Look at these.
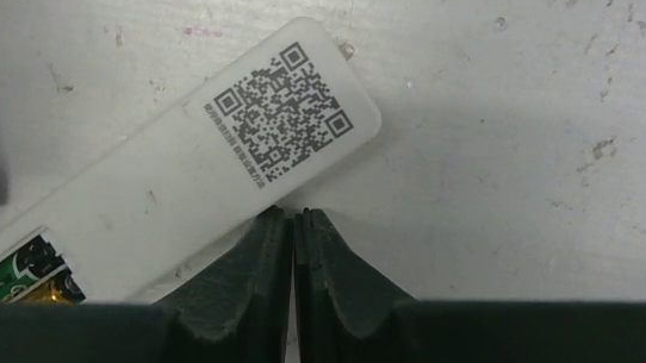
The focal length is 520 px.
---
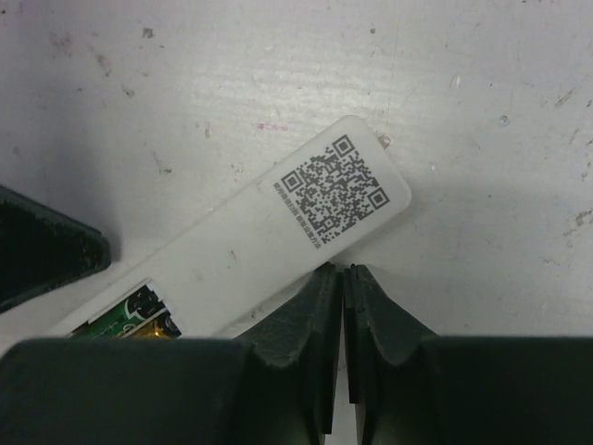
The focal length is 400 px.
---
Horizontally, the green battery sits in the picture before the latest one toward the left.
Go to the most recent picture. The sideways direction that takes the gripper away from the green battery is right.
